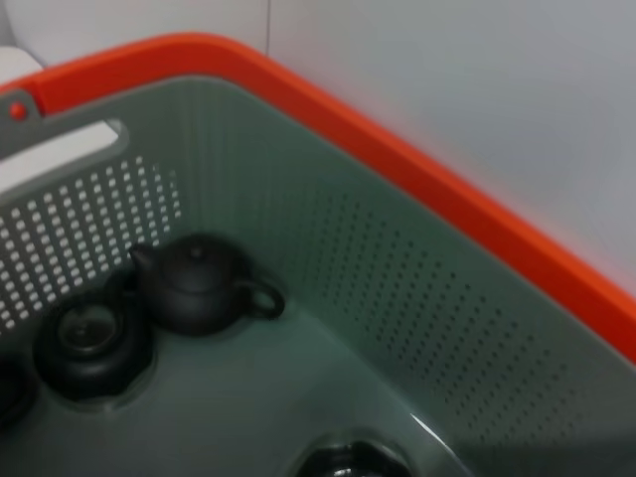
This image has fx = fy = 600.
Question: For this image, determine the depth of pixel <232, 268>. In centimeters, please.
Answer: 43.7 centimeters.

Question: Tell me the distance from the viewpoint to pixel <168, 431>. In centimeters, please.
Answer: 39.8 centimeters.

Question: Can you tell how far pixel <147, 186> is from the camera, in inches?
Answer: 16.3 inches.

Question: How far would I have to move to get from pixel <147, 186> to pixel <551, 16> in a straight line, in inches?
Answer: 10.9 inches.

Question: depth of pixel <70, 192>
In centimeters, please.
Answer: 37.3 centimeters.

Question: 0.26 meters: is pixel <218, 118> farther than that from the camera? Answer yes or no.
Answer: Yes.

